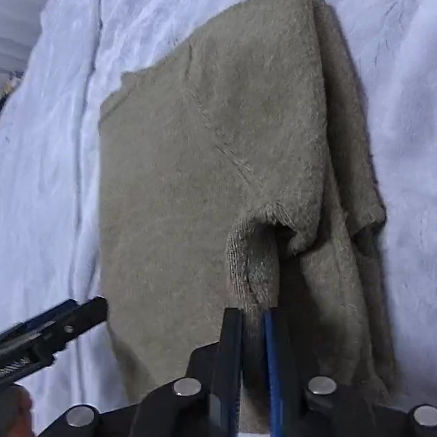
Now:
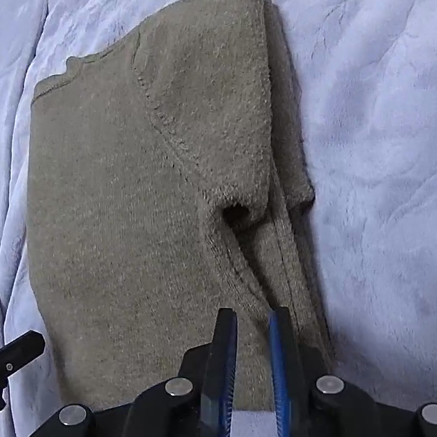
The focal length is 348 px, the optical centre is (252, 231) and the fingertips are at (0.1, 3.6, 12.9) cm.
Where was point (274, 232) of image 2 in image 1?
[332, 254]
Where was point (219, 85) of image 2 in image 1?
[275, 100]
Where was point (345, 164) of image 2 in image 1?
[418, 182]
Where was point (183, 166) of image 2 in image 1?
[248, 187]
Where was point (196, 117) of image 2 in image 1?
[257, 135]
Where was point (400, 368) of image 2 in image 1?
out of view
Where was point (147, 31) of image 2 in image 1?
[197, 45]
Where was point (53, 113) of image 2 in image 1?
[117, 133]
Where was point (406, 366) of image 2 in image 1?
out of view
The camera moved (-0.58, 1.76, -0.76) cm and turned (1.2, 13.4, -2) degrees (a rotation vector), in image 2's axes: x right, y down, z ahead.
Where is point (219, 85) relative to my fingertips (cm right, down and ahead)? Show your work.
Match in image 1: (275, 100)
Lens distortion: too large to triangulate
Depth ≈ 18.4 cm
Right of the camera ≈ -1.9 cm
Down from the camera ≈ -8.2 cm
Offset = (right, down, depth) - fingertips = (-1.9, -8.2, 18.4) - (0.1, 3.6, 12.9) = (-2.0, -11.8, 5.5) cm
Is that point where the fingertips would close? no
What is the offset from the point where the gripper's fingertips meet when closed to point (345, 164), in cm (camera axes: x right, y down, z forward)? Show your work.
Match in image 1: (418, 182)
Lens distortion: large, but it has little effect on this depth
Corrected for the turn = (418, 182) rotated by (-1.2, -13.4, 2) degrees = (328, 197)
Shift in y = 197 - 164 = 33 px
Pixels from centre = 197 - 231 = -34 px
Depth = (focal length × move down - pixels from centre × move ahead) / shift = (348 × 1.76 - (-34) × (-0.76)) / 33 = (612.48 - 25.84) / 33 = 586.64 / 33 = 17.8 cm
Right of the camera ≈ 5.0 cm
Down from the camera ≈ -3.6 cm
Offset = (right, down, depth) - fingertips = (5.0, -3.6, 17.8) - (0.1, 3.6, 12.9) = (4.9, -7.2, 4.9) cm
Is that point where the fingertips would close? no
